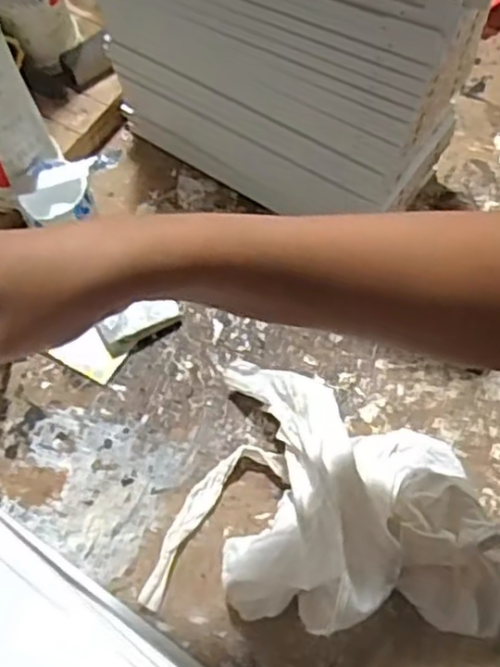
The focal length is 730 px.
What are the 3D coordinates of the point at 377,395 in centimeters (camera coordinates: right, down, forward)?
(10.8, 5.2, 60.9)

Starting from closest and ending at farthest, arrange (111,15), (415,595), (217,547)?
(415,595), (217,547), (111,15)

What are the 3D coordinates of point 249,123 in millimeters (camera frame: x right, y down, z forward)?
(0, -181, 622)

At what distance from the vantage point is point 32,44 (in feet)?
2.329

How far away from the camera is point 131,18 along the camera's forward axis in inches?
24.06

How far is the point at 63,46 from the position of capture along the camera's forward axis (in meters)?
0.721

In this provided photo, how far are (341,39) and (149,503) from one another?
379 mm

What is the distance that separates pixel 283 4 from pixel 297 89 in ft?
0.221

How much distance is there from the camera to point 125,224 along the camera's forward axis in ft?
1.106

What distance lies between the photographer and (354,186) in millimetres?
600

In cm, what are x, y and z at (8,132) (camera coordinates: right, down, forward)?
(-19.4, -16.3, 59.6)

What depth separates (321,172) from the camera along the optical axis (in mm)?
613

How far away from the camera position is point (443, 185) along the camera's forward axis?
2.309 ft

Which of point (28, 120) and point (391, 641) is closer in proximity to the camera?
point (391, 641)

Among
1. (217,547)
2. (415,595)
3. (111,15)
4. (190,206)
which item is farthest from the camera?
(190,206)

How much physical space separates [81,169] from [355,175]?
23.7cm

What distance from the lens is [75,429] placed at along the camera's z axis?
2.030 ft

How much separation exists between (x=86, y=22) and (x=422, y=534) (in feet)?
2.017

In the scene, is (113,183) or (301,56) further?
(113,183)

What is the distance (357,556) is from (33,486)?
280 mm

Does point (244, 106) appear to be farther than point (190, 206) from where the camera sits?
No

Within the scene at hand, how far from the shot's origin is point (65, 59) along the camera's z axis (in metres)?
0.723

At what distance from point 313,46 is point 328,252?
0.774 feet
